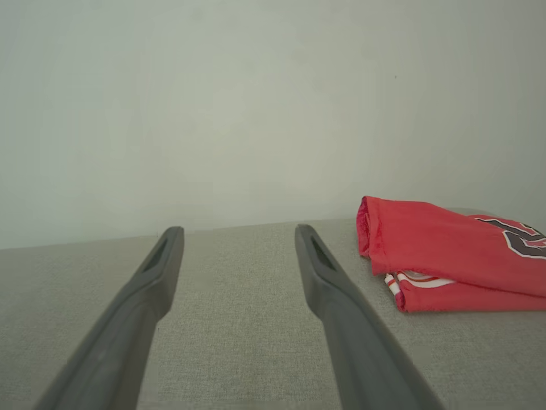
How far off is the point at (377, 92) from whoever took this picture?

About 54.3 cm

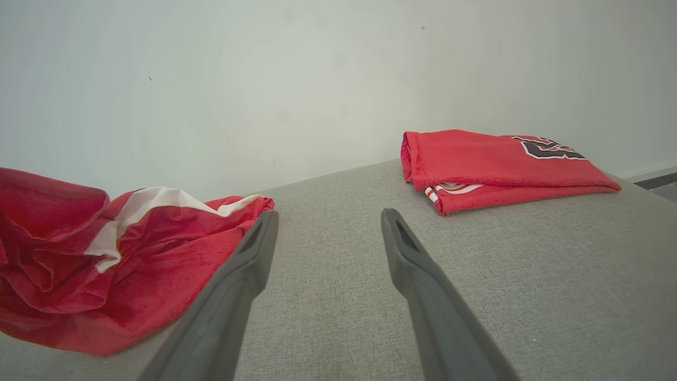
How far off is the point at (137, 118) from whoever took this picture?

About 56.9 cm

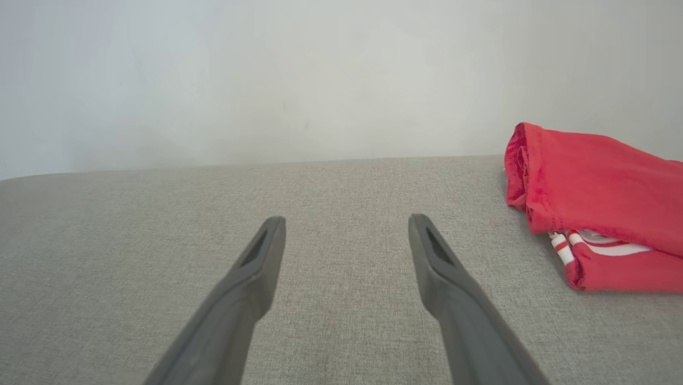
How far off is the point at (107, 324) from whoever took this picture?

About 20.1 cm

